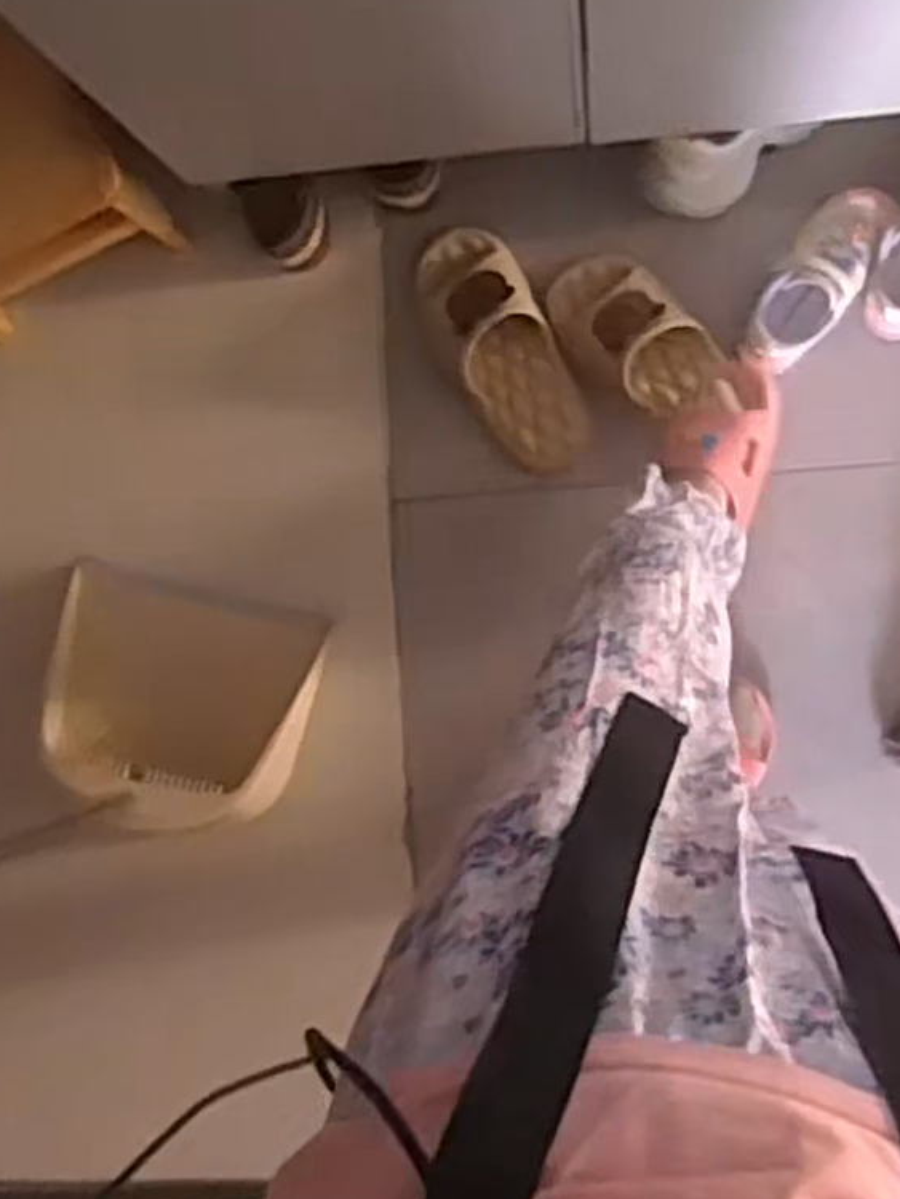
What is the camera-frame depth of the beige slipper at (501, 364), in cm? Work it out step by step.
Edges: (438, 232), (557, 472)
Actual span across the view: about 26.3 cm
Apparent span = sqrt((557 - 438)^2 + (472 - 232)^2) = 268 px
Focal length: about 1240 px
Depth = focal length * actual span / apparent span = 1240 * 26.3 / 268 = 121.7 cm
